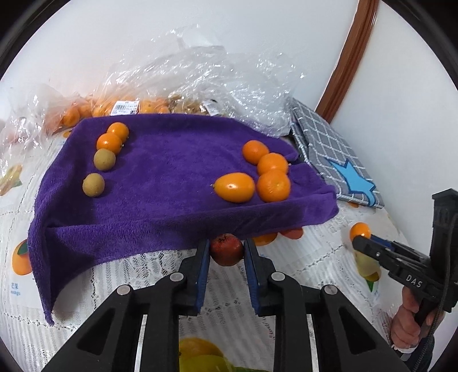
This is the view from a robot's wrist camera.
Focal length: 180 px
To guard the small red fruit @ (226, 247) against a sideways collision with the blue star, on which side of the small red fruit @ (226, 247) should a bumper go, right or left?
right

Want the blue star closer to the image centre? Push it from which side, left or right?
right

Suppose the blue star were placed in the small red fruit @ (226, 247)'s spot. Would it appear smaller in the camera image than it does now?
no

